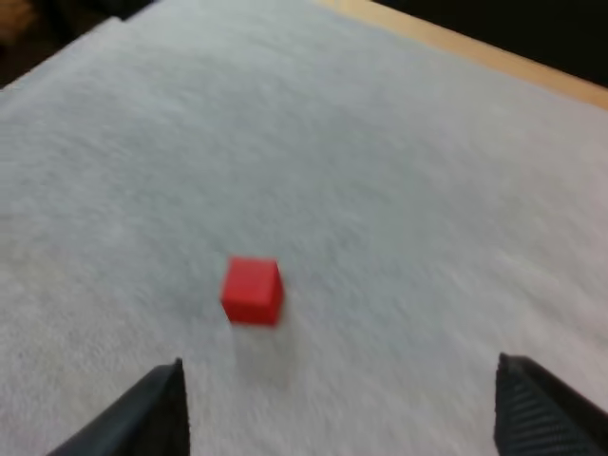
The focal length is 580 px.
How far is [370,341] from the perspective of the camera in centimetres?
44.9

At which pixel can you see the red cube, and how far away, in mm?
(254, 292), 440 mm

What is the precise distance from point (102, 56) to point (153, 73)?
0.082 metres

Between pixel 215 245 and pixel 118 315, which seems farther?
pixel 215 245

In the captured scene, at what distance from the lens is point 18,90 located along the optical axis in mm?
683

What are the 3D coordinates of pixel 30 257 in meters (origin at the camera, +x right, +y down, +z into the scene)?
(-0.255, 0.019, 0.530)

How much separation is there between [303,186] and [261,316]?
0.151 metres

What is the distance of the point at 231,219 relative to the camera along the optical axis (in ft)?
1.757

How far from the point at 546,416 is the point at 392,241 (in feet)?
1.345

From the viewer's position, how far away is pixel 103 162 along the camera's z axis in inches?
23.52

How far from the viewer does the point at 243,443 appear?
41.2 cm

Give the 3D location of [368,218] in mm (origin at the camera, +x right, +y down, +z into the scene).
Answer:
(51, -17, 521)

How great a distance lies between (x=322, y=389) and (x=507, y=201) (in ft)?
0.774

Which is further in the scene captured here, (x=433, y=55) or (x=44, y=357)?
(x=433, y=55)

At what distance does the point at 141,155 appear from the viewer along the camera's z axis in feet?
1.966

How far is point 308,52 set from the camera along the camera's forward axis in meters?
0.673

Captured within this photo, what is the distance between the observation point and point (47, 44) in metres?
2.019

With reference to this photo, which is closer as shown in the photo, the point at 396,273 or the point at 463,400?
the point at 463,400
